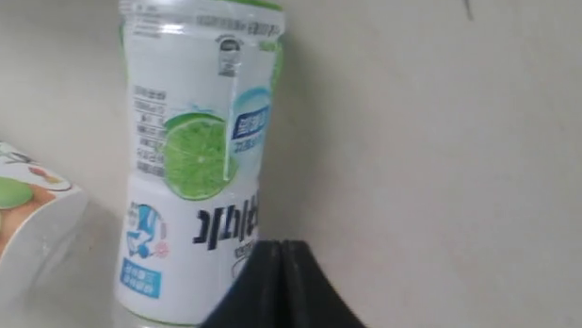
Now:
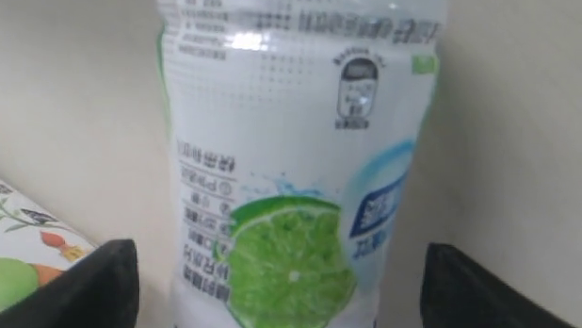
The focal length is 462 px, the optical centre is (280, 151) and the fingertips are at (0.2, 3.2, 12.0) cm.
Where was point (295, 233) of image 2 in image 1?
[200, 134]
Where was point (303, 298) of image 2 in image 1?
[206, 172]
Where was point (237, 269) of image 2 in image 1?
[169, 156]
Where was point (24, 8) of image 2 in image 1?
[16, 14]
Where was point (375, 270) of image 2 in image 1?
[249, 163]
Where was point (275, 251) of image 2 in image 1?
[190, 144]
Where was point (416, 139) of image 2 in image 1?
[270, 89]
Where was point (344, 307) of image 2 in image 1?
[230, 180]
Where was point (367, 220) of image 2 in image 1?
[241, 130]
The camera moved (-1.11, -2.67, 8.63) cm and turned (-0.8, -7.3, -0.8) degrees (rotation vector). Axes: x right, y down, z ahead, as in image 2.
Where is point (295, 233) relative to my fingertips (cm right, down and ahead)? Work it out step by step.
Same point in image 1: (200, 134)
Lens distortion: small
Corrected for the turn = (200, 134) rotated by (0.8, 7.3, 0.8) degrees = (260, 127)
Disparity in y = 127 − 233 = -106 px
Pixels from centre = 127 − 151 = -24 px
Depth = (focal length × move down − pixels from centre × move ahead) / disparity = (462 × (-2.67) − (-24) × 8.63) / (-106) = (-1233.54 − (-207.12)) / (-106) = -1026.42 / (-106) = 9.7 cm
Right of the camera = (x − centre x) × depth / focal length = (295 − 280) × 9.7 / 462 = 0.3 cm
Down from the camera = (y − centre y) × depth / focal length = (233 − 151) × 9.7 / 462 = 1.7 cm
Offset = (right, down, depth) − fingertips = (0.3, 1.7, 9.7) − (0.2, 3.2, 12.0) = (0.1, -1.5, -2.3) cm
Between the fingers? no
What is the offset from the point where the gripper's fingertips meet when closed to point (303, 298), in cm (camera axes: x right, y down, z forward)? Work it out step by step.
Same point in image 1: (206, 172)
Lens distortion: small
Corrected for the turn = (206, 172) rotated by (0.8, 7.3, 0.8) degrees = (265, 165)
Disparity in y = 165 − 298 = -133 px
Pixels from centre = 165 − 151 = 14 px
Depth = (focal length × move down − pixels from centre × move ahead) / disparity = (462 × (-2.67) − 14 × 8.63) / (-133) = (-1233.54 − 120.82) / (-133) = -1354.36 / (-133) = 10.2 cm
Right of the camera = (x − centre x) × depth / focal length = (303 − 280) × 10.2 / 462 = 0.5 cm
Down from the camera = (y − centre y) × depth / focal length = (298 − 151) × 10.2 / 462 = 3.2 cm
Offset = (right, down, depth) − fingertips = (0.5, 3.2, 10.2) − (0.2, 3.2, 12.0) = (0.3, 0.0, -1.8) cm
Between the fingers? yes
